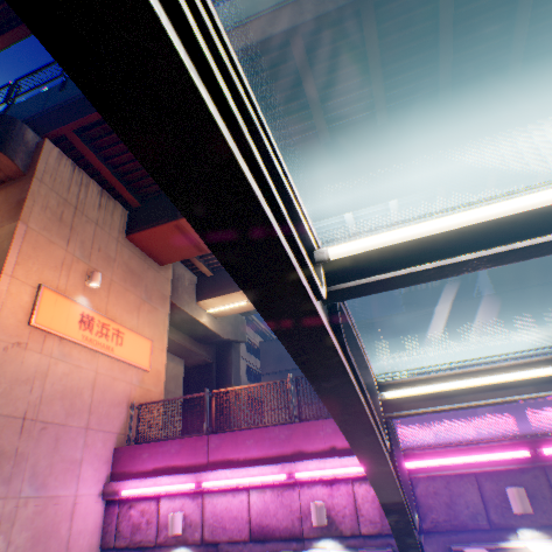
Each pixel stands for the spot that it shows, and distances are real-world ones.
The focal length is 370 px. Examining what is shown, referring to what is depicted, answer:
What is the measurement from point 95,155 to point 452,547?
1345cm

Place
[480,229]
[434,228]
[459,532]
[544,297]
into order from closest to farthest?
1. [434,228]
2. [480,229]
3. [459,532]
4. [544,297]

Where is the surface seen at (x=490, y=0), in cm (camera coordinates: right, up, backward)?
(513, 657, -911)

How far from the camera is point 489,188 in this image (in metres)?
14.2

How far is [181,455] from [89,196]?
27.1ft

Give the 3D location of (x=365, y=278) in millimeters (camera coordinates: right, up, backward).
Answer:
(594, -19, -2472)

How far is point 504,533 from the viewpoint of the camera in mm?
6721

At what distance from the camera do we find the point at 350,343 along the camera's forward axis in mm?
3617

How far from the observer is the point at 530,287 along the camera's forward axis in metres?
27.9

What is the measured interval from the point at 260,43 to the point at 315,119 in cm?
260

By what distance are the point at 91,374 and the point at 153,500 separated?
3.66m

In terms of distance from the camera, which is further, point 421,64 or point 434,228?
point 421,64

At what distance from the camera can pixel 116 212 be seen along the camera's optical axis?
12.9 meters

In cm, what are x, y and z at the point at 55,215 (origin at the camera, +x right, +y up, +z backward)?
(-610, 166, -1034)

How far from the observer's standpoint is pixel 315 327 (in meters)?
2.03

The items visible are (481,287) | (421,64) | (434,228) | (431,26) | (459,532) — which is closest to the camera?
(434,228)

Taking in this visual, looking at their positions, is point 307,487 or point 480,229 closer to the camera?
point 480,229

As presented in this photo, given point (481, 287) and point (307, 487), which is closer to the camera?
point (307, 487)

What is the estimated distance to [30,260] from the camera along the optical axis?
30.3 ft

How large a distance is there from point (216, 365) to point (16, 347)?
1340 centimetres

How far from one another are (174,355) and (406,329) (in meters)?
19.6

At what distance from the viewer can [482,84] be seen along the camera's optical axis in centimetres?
1077

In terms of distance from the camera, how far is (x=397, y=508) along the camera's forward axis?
14.8 ft
